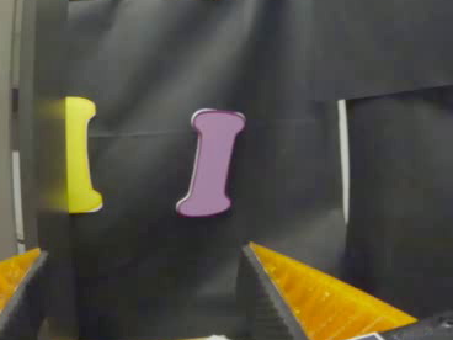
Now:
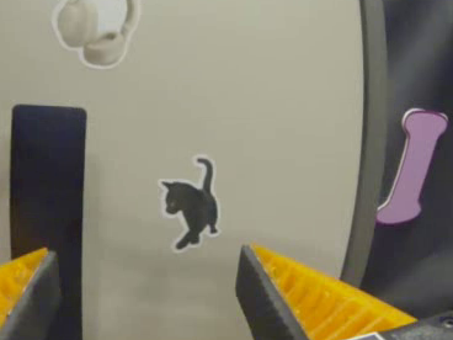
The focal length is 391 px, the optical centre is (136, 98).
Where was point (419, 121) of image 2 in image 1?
[211, 120]
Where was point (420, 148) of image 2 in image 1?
[216, 146]
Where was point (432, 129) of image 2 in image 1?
[228, 128]
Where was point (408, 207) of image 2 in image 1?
[214, 201]
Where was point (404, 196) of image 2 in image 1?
[207, 191]
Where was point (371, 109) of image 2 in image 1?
[18, 107]
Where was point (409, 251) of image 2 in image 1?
[222, 243]
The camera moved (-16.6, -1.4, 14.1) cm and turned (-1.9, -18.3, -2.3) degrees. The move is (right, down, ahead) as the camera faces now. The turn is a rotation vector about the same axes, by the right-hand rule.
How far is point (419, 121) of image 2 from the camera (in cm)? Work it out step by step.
Same point in image 1: (211, 120)
Lens distortion: too large to triangulate
Depth by eye ≈ 74.7 cm
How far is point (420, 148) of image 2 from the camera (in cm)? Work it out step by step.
Same point in image 1: (216, 146)
Lens distortion: too large to triangulate
Depth by eye ≈ 74.4 cm
